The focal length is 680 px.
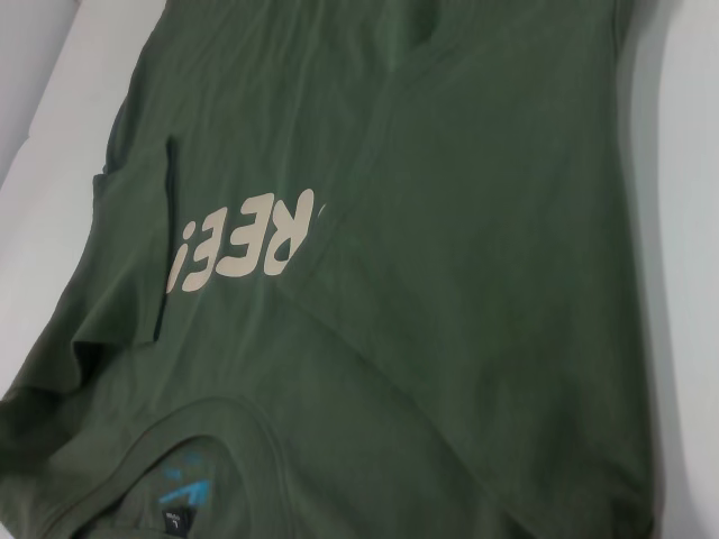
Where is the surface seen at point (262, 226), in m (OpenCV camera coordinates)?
(-0.060, -0.027, 0.392)

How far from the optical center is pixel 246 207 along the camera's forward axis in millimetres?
415

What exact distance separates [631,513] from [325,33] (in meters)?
0.335

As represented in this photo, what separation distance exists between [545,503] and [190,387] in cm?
22.2

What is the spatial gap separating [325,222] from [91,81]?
0.554 m

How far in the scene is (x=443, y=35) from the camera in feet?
1.120

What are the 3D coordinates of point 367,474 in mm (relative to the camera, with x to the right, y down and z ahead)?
(1, 77, 262)

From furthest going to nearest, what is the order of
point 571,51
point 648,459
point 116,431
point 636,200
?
point 116,431 → point 571,51 → point 636,200 → point 648,459

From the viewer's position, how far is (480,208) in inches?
10.89

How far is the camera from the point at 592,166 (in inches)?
9.82

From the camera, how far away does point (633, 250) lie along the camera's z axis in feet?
0.760

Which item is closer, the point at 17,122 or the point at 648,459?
the point at 648,459

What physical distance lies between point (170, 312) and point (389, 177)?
18.5 centimetres

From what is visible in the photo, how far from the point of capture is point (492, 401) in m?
0.236

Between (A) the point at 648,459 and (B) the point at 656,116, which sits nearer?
(A) the point at 648,459

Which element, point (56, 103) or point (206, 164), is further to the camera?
point (56, 103)

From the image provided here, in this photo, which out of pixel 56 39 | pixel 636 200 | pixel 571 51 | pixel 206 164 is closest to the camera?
pixel 636 200

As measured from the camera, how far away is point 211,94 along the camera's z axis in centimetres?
51.7

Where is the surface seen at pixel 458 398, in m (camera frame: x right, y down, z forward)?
(0.034, 0.046, 0.247)

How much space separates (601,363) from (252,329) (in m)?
0.191

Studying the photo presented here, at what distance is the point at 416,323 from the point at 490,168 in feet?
0.233

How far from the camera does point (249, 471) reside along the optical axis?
307 mm

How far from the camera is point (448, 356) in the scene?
258 millimetres
